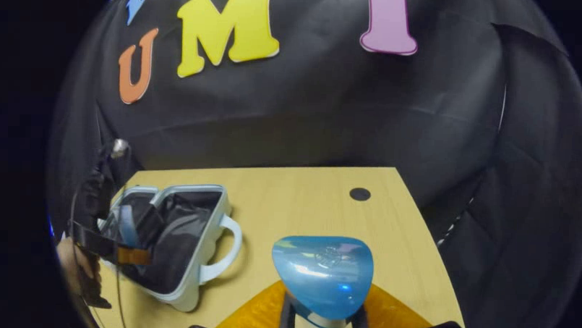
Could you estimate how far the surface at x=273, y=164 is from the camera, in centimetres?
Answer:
Estimated at 81.1 cm.
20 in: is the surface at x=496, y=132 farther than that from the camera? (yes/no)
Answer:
Yes
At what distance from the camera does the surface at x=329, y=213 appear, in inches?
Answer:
Approximately 22.3 in.
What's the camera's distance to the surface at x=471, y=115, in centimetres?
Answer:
62.2 cm.
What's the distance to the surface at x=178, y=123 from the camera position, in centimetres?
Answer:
Around 77.8 cm.
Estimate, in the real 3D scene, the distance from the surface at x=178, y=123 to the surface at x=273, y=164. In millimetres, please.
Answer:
My estimate is 389 mm.
